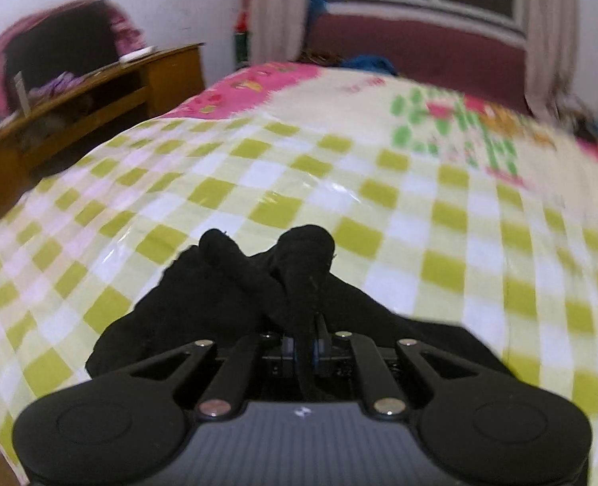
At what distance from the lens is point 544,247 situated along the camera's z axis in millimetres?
322

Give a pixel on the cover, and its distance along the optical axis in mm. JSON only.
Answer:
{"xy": [386, 205], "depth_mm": 384}

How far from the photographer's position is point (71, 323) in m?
0.254

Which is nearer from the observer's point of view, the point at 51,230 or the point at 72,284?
the point at 72,284

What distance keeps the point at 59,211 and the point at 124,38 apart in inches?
54.27

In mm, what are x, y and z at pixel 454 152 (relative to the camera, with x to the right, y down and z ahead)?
(299, -176, 502)

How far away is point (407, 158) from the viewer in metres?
0.479

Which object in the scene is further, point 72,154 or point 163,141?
point 72,154

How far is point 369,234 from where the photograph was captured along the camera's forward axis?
344mm

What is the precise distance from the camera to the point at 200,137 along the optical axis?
538mm

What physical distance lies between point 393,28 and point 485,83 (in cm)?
71.6

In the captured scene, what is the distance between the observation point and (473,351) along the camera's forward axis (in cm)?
19.4

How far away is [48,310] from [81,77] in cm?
128.0

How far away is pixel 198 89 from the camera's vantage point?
1.321m

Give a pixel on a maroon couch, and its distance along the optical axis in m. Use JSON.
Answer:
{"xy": [418, 50], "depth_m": 1.558}

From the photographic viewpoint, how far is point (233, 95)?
0.800 m

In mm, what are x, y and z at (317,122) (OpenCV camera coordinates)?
(39, -252, 592)

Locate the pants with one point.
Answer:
(266, 277)

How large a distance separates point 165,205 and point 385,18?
6.833ft

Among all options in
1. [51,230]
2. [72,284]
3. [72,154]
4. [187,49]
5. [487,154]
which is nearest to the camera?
[72,284]
